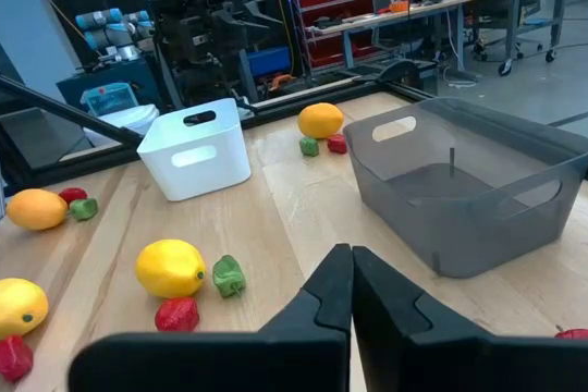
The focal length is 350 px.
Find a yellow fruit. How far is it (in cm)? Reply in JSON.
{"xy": [170, 267], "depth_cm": 29.9}
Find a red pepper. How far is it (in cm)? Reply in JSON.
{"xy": [8, 355], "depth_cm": 27.3}
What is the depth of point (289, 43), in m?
4.46
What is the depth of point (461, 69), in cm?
410.1
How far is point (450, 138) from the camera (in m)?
0.41
